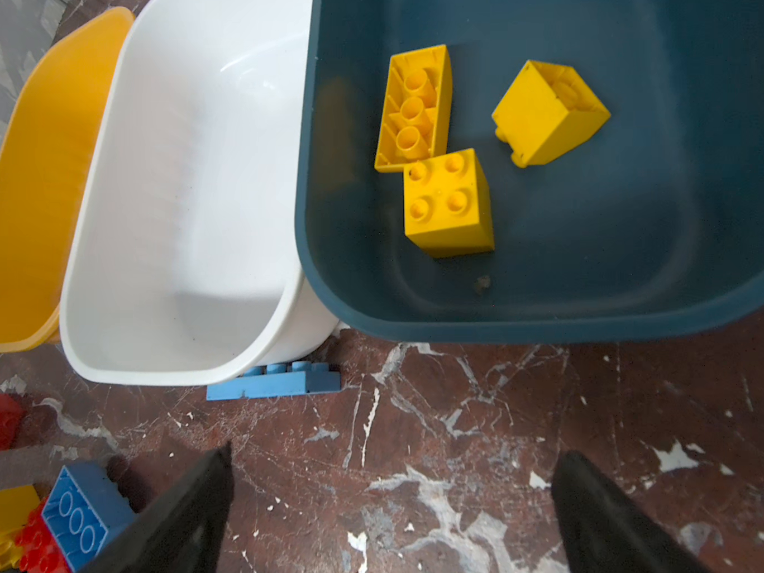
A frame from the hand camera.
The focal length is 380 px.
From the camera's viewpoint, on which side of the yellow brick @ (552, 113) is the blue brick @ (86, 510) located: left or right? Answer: left
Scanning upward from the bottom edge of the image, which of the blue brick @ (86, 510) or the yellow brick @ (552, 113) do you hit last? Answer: the yellow brick
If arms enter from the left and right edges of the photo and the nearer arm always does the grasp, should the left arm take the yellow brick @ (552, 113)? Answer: no
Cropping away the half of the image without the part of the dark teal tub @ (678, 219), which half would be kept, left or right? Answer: right
